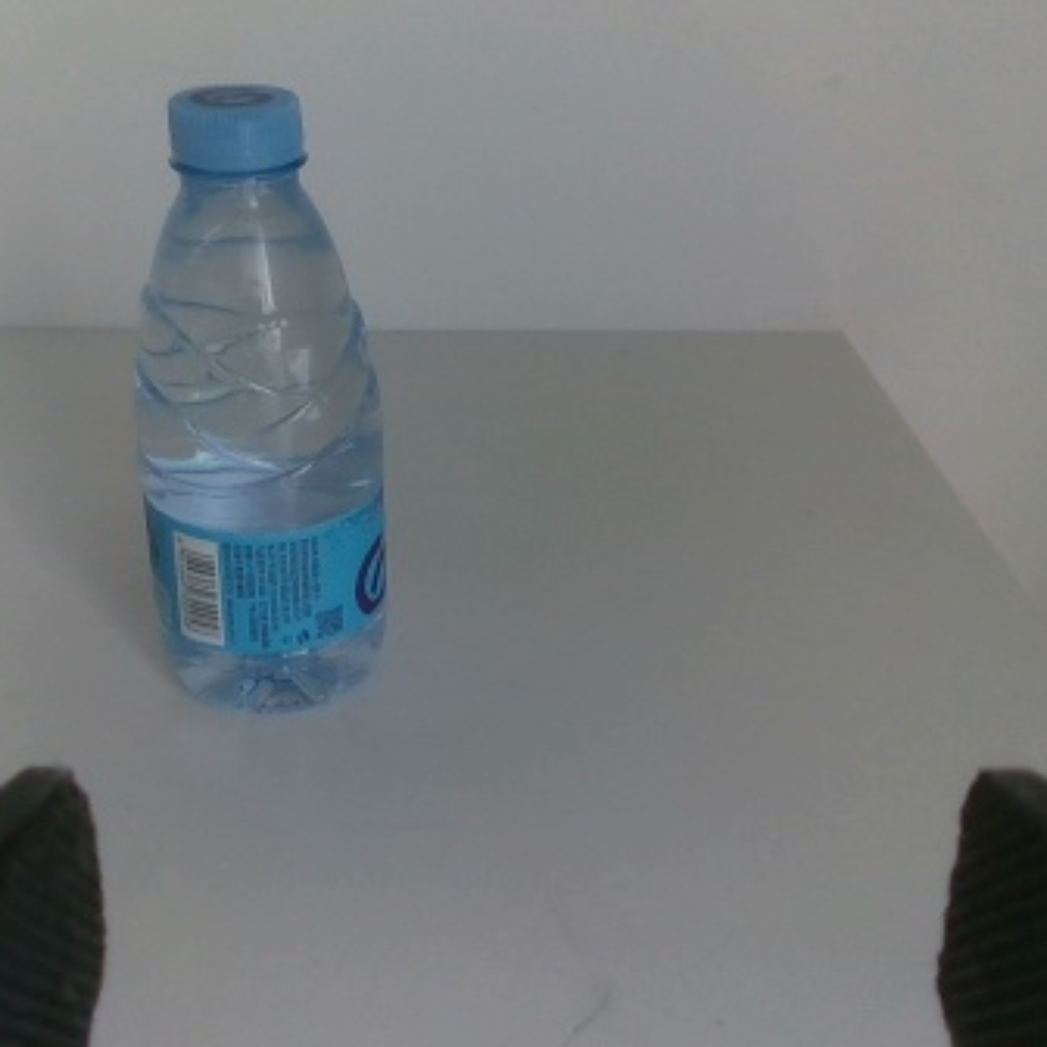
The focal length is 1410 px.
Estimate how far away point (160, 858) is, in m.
0.36
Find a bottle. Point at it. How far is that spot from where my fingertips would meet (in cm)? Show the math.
Where the fingertips would meet: pixel (536, 860), depth ~ 11.9 cm
Bottle: pixel (260, 394), depth ~ 35.3 cm
Forward = object depth - fingertip depth = 35.3 - 11.9 = 23.4 cm
Right of the fingertips ~ -5.6 cm
Down from the fingertips ~ -5.4 cm
Straight-line distance = sqrt(forward**2 + right**2 + down**2) = sqrt(23.4**2 + (-5.6)**2 + (-5.4)**2) = 24.7 cm
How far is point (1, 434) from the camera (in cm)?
56.1
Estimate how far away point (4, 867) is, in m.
0.10
